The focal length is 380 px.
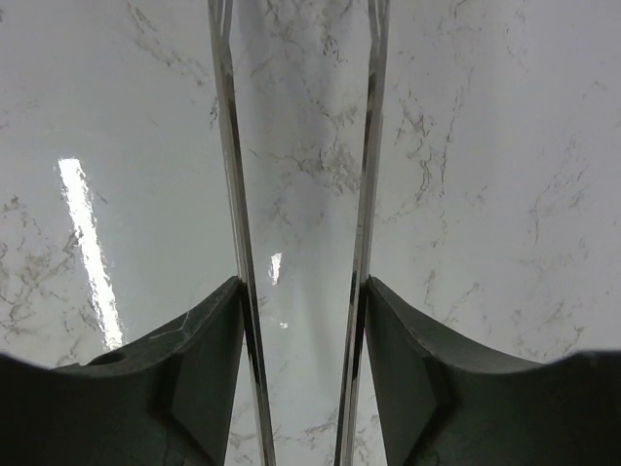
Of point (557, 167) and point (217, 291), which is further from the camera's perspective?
point (557, 167)

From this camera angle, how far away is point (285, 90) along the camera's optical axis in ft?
0.570

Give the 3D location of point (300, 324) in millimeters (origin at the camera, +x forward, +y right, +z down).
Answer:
(211, -5, 50)

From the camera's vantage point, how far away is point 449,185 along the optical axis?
0.205 metres

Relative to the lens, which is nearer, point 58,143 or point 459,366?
point 459,366

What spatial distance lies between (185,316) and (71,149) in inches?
4.28

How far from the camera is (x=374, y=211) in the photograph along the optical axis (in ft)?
0.657

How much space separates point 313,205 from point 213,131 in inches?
2.34

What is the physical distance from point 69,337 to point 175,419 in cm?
14.8

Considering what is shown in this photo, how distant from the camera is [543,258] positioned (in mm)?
233

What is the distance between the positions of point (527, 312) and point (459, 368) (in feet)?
0.707

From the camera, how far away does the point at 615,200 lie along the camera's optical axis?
23.1 centimetres

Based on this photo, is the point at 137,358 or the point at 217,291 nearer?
the point at 137,358

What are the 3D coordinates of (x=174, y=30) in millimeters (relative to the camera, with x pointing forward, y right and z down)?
(158, -57, -85)

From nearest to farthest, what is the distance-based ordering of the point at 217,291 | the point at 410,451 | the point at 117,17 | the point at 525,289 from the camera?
the point at 410,451 → the point at 217,291 → the point at 117,17 → the point at 525,289

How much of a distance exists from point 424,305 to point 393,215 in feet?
0.198

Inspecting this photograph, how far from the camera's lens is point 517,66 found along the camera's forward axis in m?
0.193

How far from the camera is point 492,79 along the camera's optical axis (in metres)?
0.193

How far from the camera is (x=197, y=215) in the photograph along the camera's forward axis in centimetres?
18.3

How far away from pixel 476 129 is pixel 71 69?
190 mm

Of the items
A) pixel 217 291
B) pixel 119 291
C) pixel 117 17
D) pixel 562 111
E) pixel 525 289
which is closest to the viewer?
pixel 217 291

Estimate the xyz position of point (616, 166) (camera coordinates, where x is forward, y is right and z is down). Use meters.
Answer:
(0.224, 0.181, -0.039)

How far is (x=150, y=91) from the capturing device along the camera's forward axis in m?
0.163
